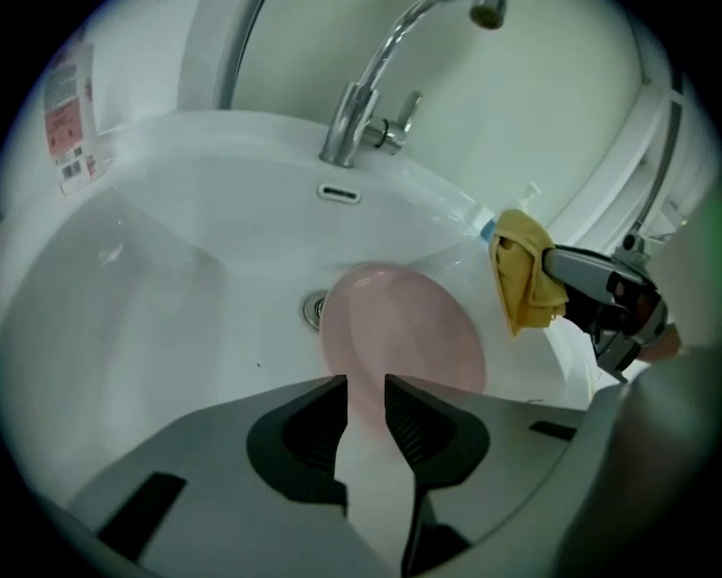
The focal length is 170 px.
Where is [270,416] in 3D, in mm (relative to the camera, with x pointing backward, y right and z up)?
(-51, -36, -47)

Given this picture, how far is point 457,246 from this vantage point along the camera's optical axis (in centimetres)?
30.8

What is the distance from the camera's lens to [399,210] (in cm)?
23.2

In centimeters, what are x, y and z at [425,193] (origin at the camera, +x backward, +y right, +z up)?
(-29.9, 12.2, 19.2)

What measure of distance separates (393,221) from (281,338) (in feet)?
0.71

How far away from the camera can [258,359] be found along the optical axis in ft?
0.52

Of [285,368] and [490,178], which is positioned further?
[490,178]

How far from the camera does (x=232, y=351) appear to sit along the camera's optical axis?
149 millimetres

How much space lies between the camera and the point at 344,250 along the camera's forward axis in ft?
0.80

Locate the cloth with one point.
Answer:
(526, 271)

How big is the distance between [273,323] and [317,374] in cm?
7.9

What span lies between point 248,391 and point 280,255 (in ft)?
0.55

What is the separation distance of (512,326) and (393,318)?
154 millimetres

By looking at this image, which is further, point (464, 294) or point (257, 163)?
point (464, 294)

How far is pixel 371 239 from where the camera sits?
247 mm

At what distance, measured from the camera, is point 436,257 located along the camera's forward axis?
31.1 centimetres

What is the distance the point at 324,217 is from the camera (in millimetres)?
205

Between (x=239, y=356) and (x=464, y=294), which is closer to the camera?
(x=239, y=356)
